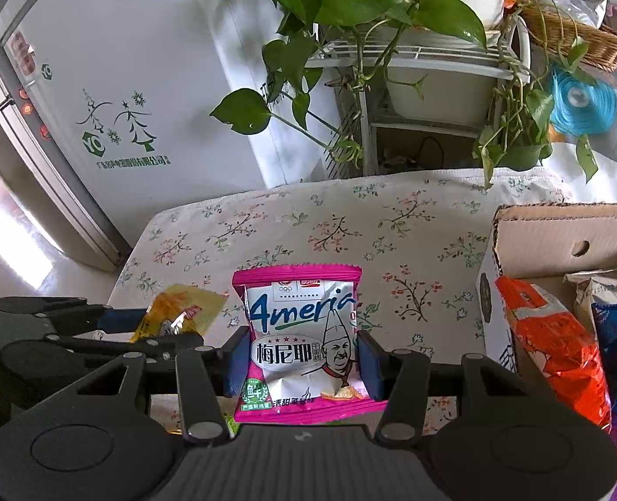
Which one is deeper in the image, the cardboard box @ (575, 241) or pixel (154, 119)?
Answer: Pixel (154, 119).
Report the depth value at the orange bag @ (549, 346).
Answer: Roughly 0.111m.
When you look at this picture and think about how far things are from the camera, which would you say is nearer, pixel (377, 21) or the pink biscuit packet @ (301, 338)?
Answer: The pink biscuit packet @ (301, 338).
Which one is more distant from the lens: pixel (511, 367) or pixel (182, 490)?
Answer: Pixel (511, 367).
